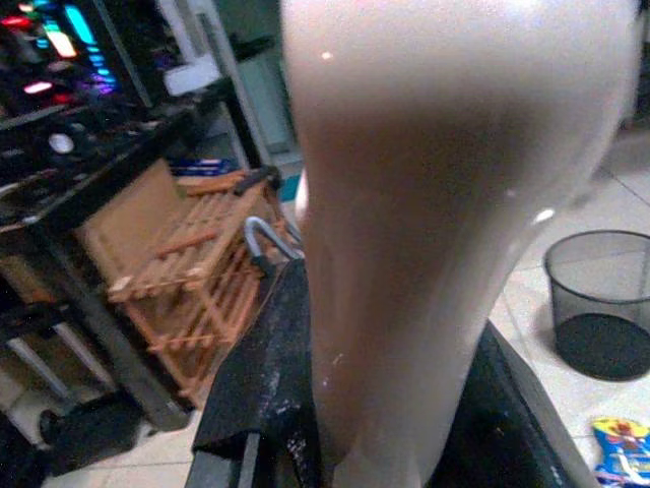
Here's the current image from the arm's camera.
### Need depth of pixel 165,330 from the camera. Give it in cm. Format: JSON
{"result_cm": 103.6}

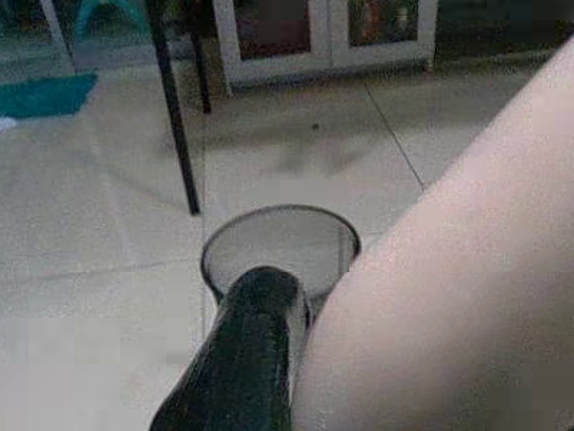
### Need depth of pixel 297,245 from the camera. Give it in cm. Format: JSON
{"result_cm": 93.5}

